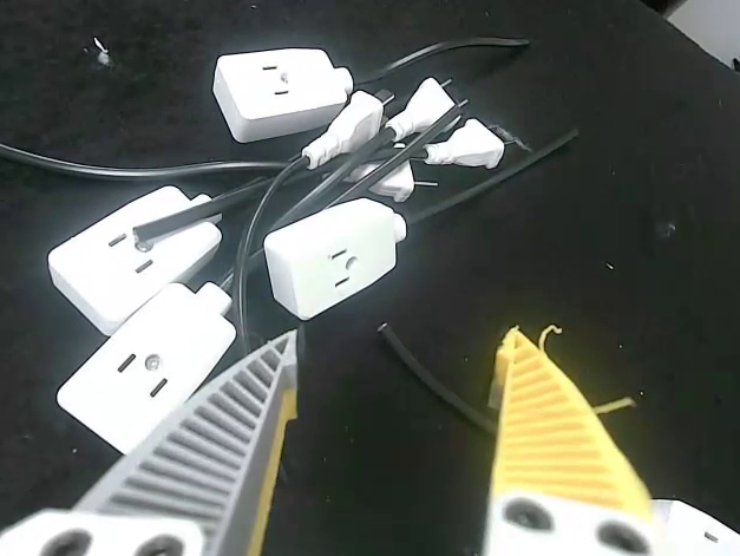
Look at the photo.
Relative to the camera, the point at x=466, y=248 sits at a depth of twenty-five centimetres.
Of the point at x=255, y=327 and the point at x=211, y=71, the one nearer the lens is the point at x=255, y=327.
The point at x=115, y=135 is at a depth of twenty-one centimetres.
The direct distance between the point at x=211, y=71 and the point at x=466, y=248 works out to fourteen centimetres.
From the lens, the point at x=259, y=257 is about nineteen centimetres away.
From the look of it, the point at x=190, y=223 is nineteen centimetres from the camera.
The direct distance between the point at x=190, y=223 and the point at x=255, y=327 works out to four centimetres.
